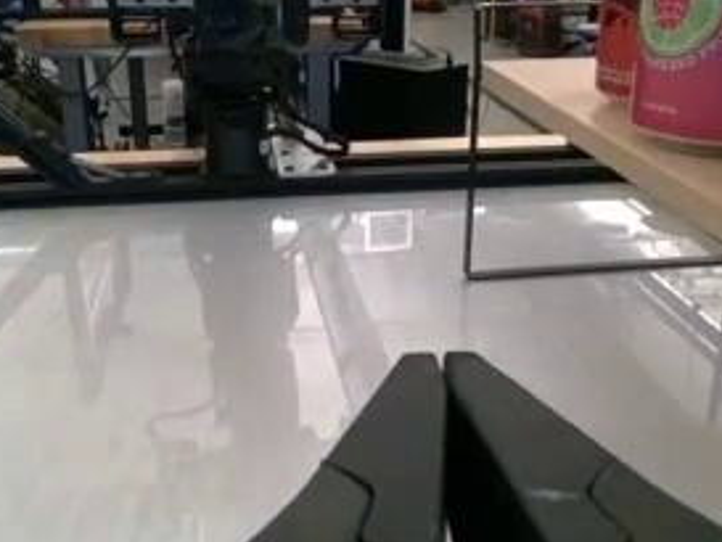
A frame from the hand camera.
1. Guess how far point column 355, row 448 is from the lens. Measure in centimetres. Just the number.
8
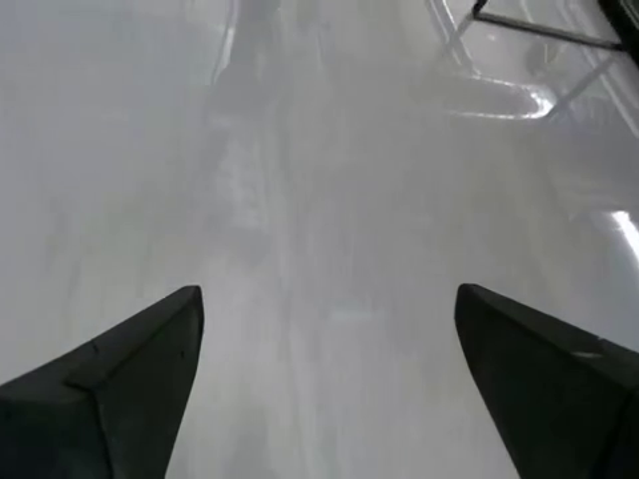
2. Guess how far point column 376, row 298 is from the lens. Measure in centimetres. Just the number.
24
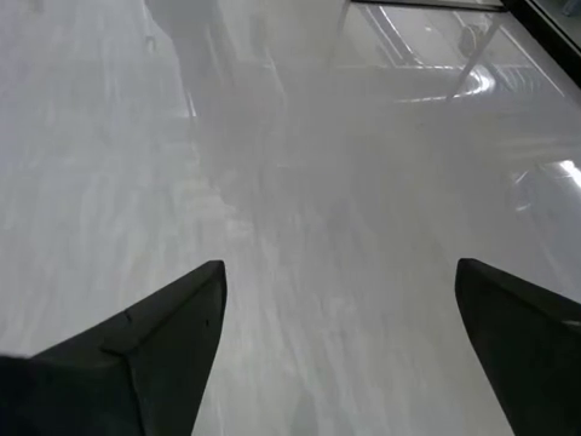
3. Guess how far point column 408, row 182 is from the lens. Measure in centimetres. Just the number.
25
